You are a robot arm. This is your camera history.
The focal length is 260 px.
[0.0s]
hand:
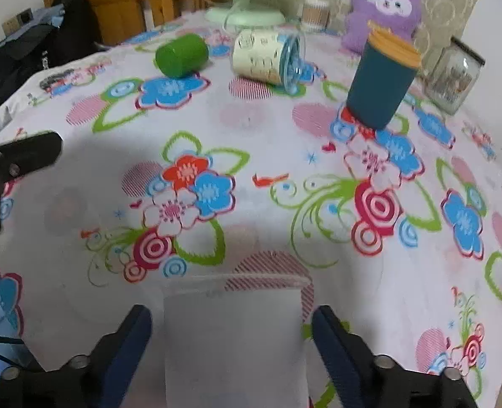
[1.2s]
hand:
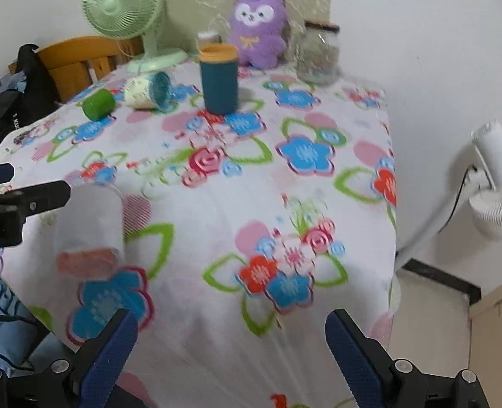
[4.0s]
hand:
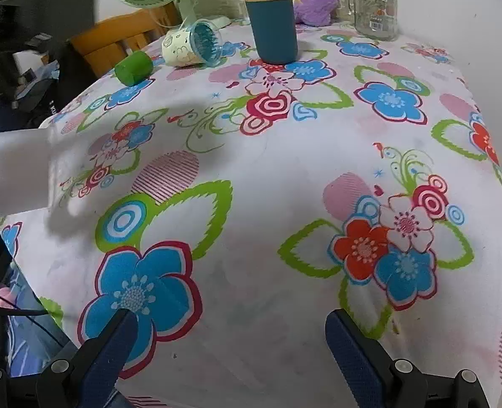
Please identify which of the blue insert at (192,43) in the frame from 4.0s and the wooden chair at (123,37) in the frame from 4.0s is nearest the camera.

the blue insert

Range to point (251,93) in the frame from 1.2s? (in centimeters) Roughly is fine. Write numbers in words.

forty-six centimetres

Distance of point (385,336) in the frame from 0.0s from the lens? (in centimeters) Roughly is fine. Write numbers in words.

fifteen centimetres

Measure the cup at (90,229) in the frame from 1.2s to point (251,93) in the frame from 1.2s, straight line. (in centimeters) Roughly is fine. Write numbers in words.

thirty-eight centimetres

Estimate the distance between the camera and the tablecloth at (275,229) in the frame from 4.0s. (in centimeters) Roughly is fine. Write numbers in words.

sixteen centimetres

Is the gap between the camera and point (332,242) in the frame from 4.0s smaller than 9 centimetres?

no

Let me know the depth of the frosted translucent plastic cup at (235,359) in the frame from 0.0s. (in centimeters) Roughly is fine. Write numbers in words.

eight centimetres

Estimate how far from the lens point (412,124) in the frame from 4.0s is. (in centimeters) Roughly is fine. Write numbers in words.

twenty centimetres

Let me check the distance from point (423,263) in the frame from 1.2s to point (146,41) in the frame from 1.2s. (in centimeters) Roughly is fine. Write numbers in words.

one hundred twenty-nine centimetres

